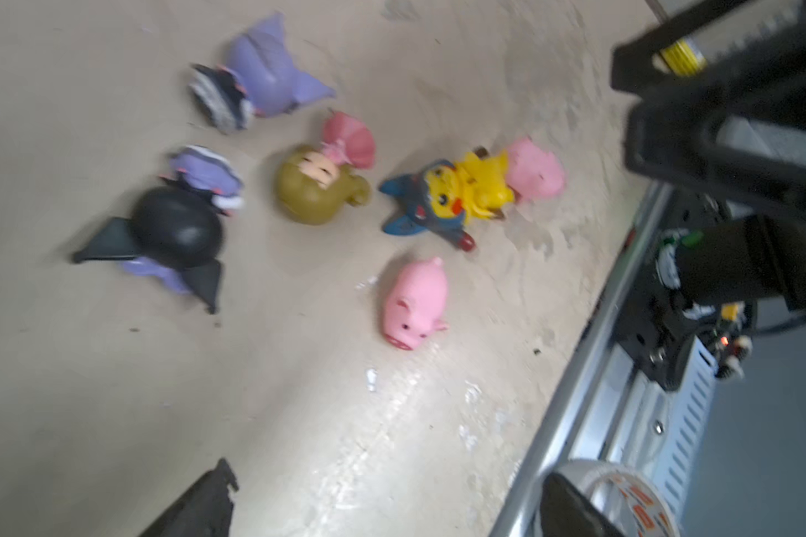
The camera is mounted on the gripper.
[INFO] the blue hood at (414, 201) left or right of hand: right
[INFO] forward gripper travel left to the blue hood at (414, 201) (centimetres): 14.6
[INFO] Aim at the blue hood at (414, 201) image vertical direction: up
